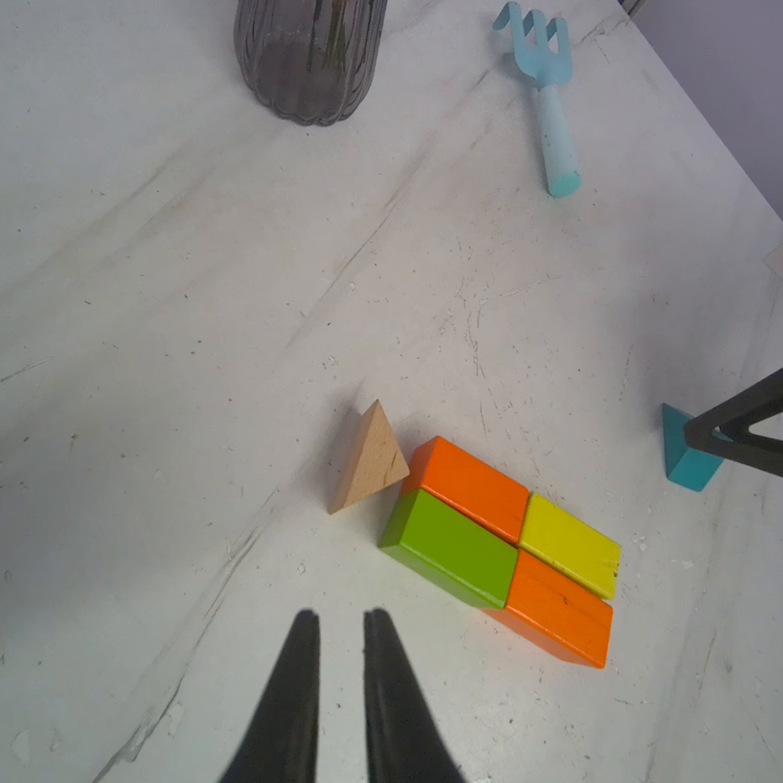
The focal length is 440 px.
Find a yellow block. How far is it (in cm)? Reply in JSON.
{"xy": [556, 536], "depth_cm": 23.7}
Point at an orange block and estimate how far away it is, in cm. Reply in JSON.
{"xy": [447, 471], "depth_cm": 23.2}
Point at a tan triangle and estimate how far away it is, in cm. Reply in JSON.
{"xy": [378, 466], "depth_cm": 22.2}
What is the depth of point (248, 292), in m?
0.267
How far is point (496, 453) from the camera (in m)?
0.279
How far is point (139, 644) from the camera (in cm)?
19.2
